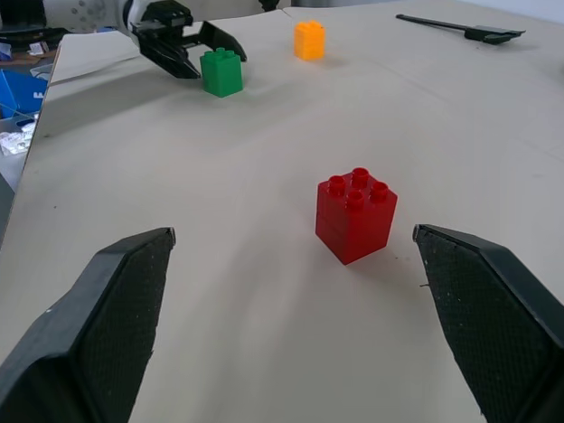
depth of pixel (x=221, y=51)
around 366 millimetres
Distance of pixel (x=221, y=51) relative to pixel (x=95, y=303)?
around 357 millimetres
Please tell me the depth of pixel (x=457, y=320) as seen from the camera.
around 81 millimetres
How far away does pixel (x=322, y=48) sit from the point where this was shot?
around 476 millimetres
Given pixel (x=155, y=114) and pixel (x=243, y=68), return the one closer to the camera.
pixel (x=155, y=114)
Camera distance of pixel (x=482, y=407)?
around 72 millimetres
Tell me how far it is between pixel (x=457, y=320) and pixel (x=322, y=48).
around 465 millimetres
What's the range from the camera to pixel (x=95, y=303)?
around 61 millimetres
